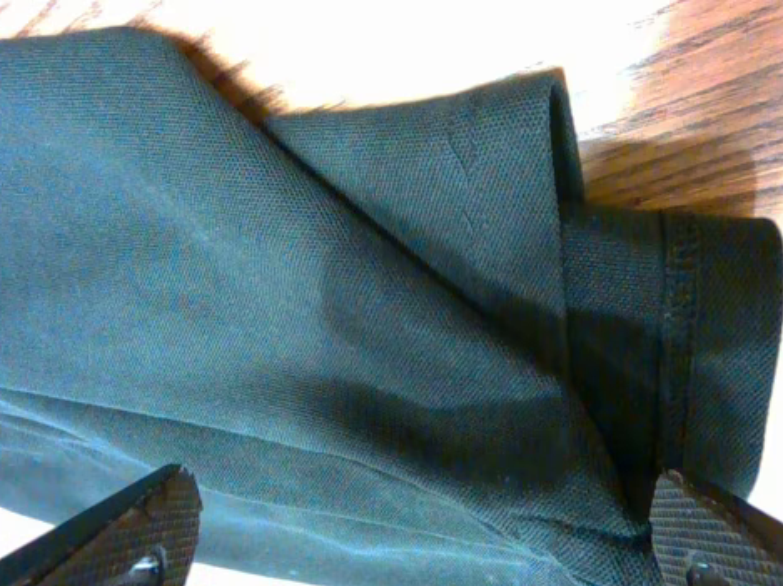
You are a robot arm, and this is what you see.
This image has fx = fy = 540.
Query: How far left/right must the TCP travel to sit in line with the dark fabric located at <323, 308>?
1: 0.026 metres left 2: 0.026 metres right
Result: 1
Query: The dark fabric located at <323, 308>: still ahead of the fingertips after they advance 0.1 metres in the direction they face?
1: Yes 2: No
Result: 2
